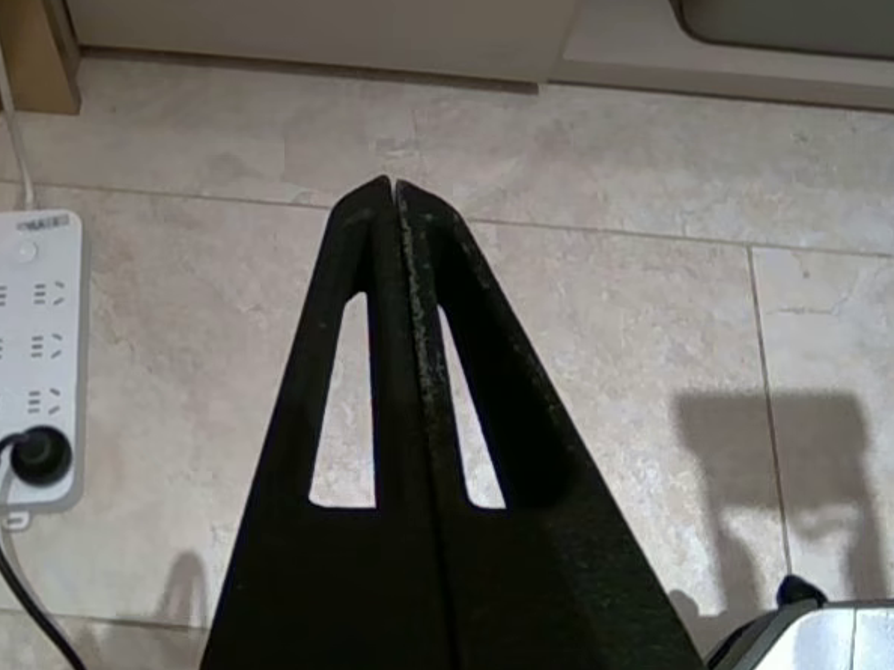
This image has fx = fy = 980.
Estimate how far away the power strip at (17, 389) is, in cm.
74.0
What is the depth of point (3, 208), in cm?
78.7
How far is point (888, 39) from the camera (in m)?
0.795
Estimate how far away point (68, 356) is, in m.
0.699
